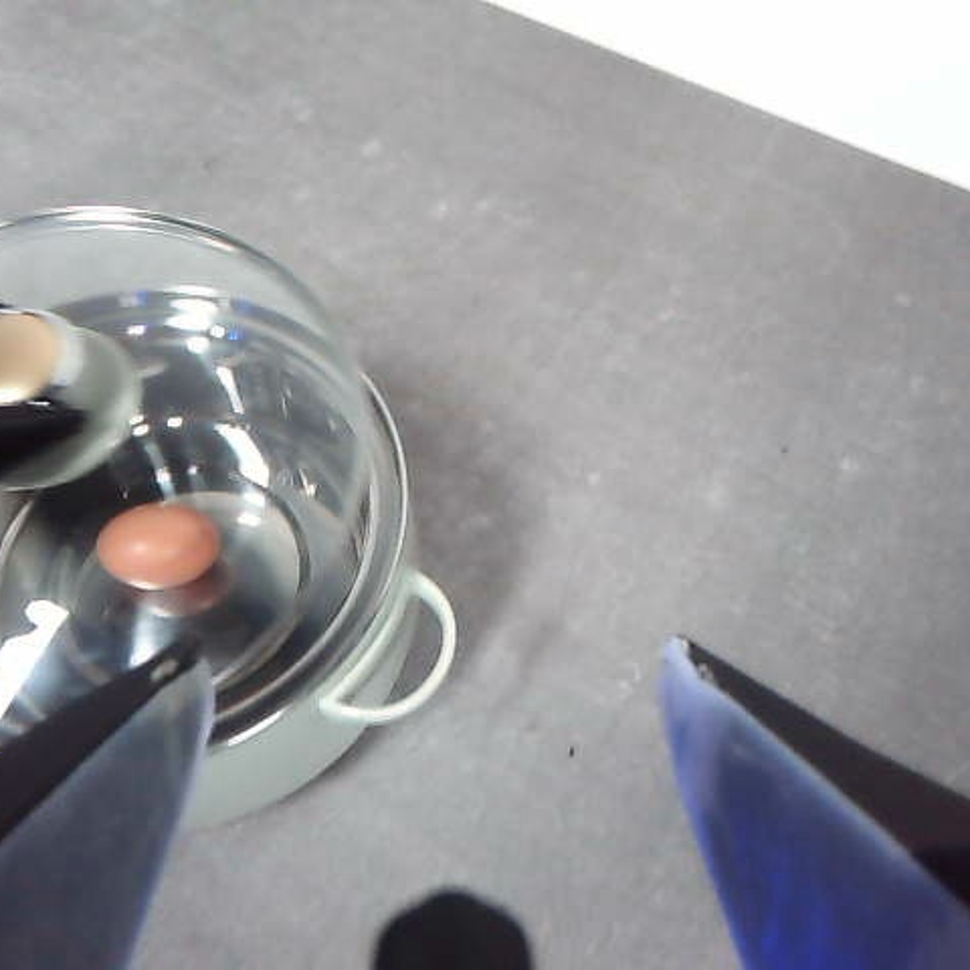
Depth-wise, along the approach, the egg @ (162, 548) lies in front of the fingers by 0.289 m.
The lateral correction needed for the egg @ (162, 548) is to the left.
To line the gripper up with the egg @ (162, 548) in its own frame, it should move 0.134 m left and 0.119 m down.
